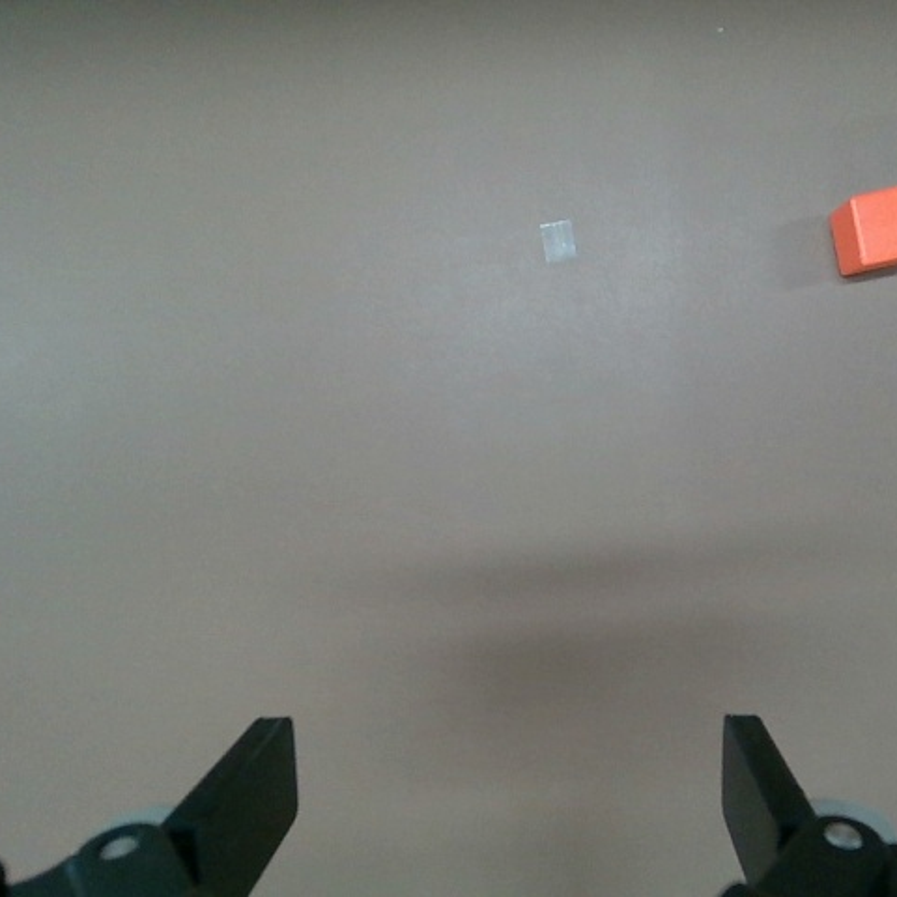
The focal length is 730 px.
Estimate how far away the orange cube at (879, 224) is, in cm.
51.6
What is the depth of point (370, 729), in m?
0.61
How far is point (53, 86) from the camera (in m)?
0.58
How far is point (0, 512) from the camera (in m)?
0.61
